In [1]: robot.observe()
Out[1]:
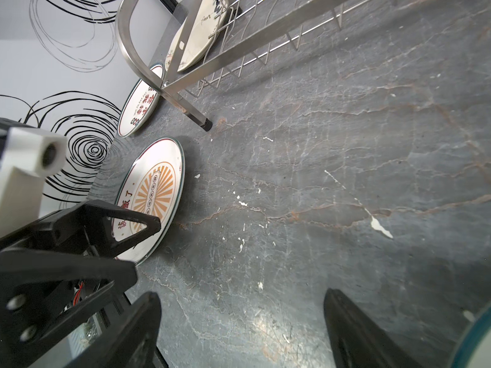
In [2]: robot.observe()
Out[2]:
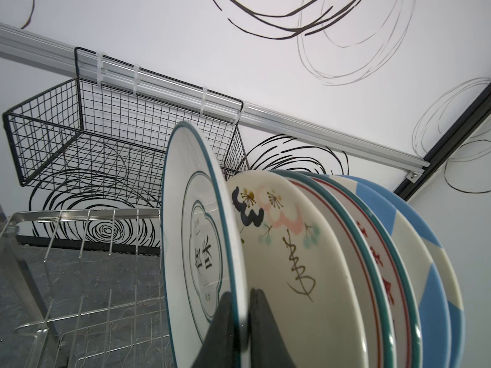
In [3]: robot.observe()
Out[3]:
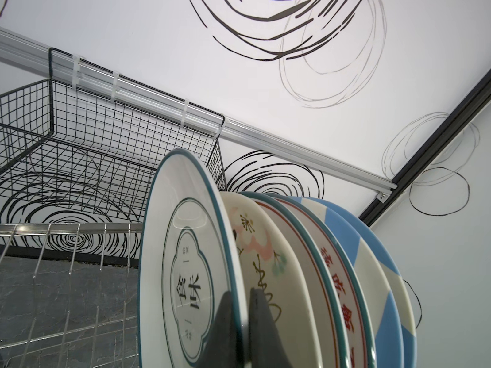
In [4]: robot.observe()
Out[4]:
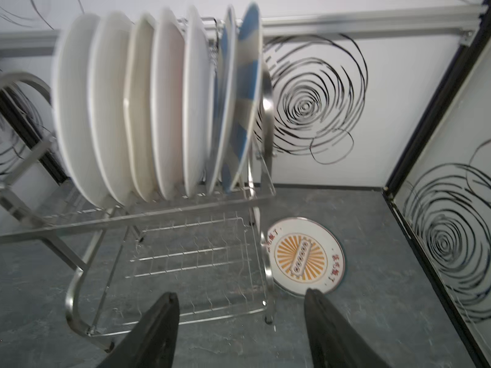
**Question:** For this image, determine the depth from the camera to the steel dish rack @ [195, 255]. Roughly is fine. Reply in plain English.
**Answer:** Measured from the camera, the steel dish rack @ [195, 255] is 519mm away.

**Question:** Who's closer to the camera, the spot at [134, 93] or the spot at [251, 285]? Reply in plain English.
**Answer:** Out of the spot at [134, 93] and the spot at [251, 285], closest to the camera is the spot at [134, 93].

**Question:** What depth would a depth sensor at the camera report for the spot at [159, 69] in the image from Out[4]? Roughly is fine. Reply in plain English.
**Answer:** Looking through the camera, the spot at [159, 69] in the image from Out[4] is about 162mm away.

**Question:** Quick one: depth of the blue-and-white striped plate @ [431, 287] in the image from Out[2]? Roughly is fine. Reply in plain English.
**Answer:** The camera sees the blue-and-white striped plate @ [431, 287] in the image from Out[2] at a depth of 137mm.

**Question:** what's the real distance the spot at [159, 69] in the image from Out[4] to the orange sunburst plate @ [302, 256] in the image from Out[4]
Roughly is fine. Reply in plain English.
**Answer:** The direct distance between the spot at [159, 69] in the image from Out[4] and the orange sunburst plate @ [302, 256] in the image from Out[4] works out to 467mm.

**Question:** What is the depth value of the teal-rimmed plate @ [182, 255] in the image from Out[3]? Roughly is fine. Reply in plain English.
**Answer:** The teal-rimmed plate @ [182, 255] in the image from Out[3] lies at roughly 152mm from the camera.

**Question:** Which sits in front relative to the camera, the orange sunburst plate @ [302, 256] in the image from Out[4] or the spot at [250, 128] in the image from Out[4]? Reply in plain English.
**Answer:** Weighing the orange sunburst plate @ [302, 256] in the image from Out[4] against the spot at [250, 128] in the image from Out[4] for camera distance, the nearer is the spot at [250, 128] in the image from Out[4].

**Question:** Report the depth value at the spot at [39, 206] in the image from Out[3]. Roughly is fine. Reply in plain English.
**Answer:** From the lens, the spot at [39, 206] in the image from Out[3] is about 448mm away.

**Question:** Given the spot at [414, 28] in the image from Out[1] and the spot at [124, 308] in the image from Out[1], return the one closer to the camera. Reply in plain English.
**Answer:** Between the spot at [414, 28] in the image from Out[1] and the spot at [124, 308] in the image from Out[1], the one more in the foreground is the spot at [414, 28] in the image from Out[1].

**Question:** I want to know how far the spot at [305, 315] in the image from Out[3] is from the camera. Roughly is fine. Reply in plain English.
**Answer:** The spot at [305, 315] in the image from Out[3] appears at a camera distance of 104mm.

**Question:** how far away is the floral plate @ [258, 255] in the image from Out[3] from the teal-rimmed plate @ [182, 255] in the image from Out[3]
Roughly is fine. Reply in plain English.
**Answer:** The straight-line distance between the teal-rimmed plate @ [182, 255] in the image from Out[3] and the floral plate @ [258, 255] in the image from Out[3] is 58mm.

